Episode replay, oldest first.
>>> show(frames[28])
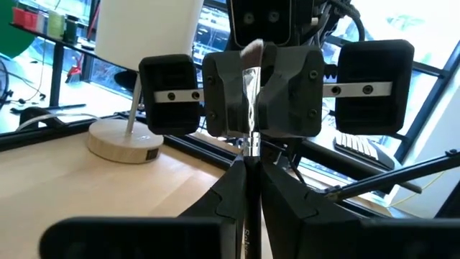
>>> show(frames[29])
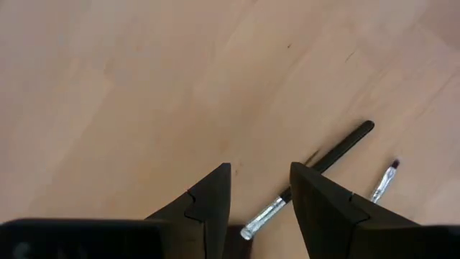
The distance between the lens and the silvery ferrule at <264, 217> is 17.2 centimeters.
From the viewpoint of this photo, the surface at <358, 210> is 6.2 centimeters away.
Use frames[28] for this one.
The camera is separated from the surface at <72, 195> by 30.2 centimeters.
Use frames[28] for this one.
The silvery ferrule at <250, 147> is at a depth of 10.8 centimeters.
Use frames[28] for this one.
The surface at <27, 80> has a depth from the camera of 270.6 centimeters.
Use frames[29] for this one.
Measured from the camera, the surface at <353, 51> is 16.0 centimeters away.
